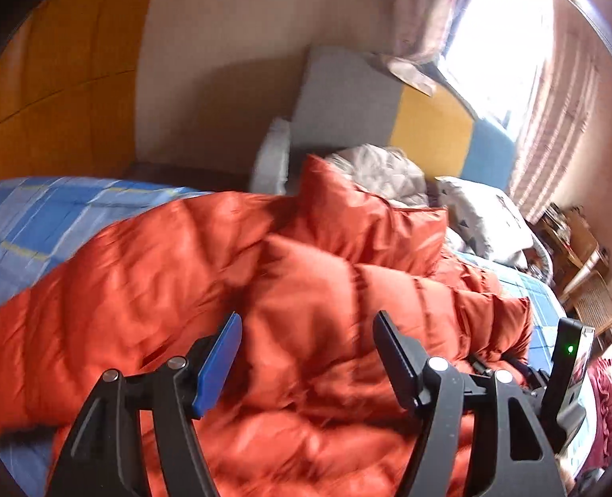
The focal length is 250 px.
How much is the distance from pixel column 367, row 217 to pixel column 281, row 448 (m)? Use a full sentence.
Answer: The vector from pixel column 367, row 217 to pixel column 281, row 448 has a length of 0.234 meters.
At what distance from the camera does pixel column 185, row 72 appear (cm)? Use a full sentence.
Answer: In camera coordinates, pixel column 185, row 72 has a depth of 93.3 centimeters.
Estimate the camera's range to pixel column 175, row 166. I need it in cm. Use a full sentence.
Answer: Looking through the camera, pixel column 175, row 166 is about 126.9 centimeters away.
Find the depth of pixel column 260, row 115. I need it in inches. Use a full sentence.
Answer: Seen from the camera, pixel column 260, row 115 lies at a depth of 42.9 inches.
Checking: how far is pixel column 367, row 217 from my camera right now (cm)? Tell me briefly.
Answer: Pixel column 367, row 217 sits 26.5 centimeters from the camera.
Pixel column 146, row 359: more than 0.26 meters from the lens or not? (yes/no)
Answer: no
